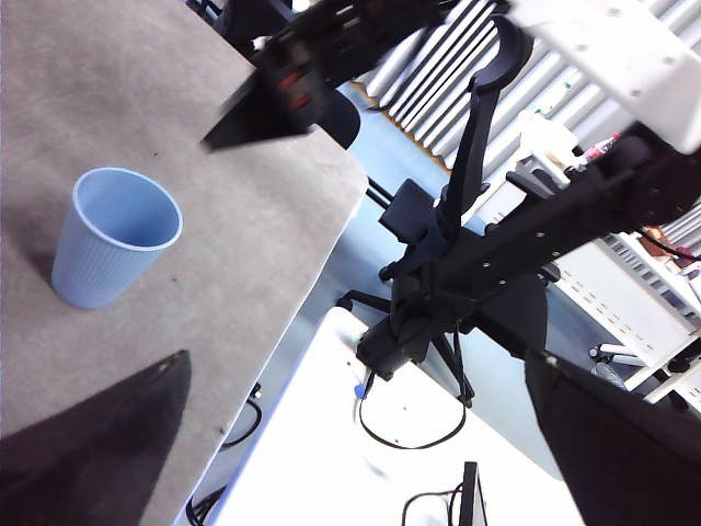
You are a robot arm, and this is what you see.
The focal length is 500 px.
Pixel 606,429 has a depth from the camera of 3.8in.
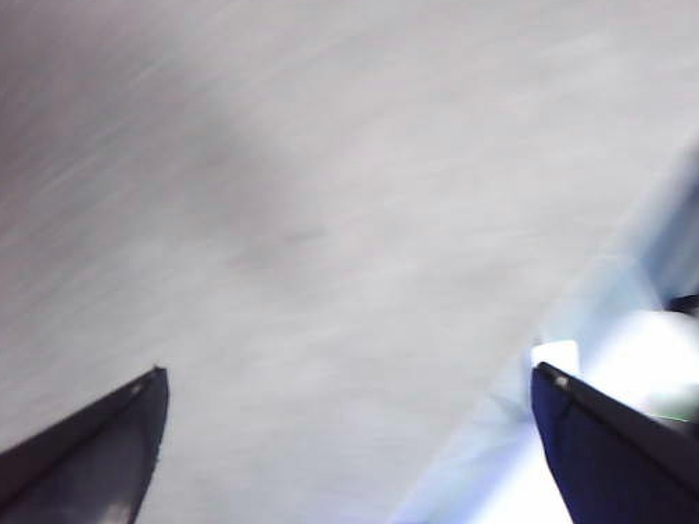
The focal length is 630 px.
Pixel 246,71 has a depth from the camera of 11.1in.
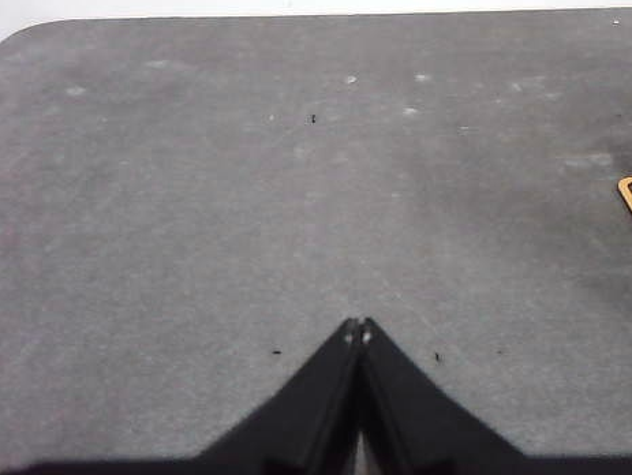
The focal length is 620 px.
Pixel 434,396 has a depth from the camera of 3.7in.
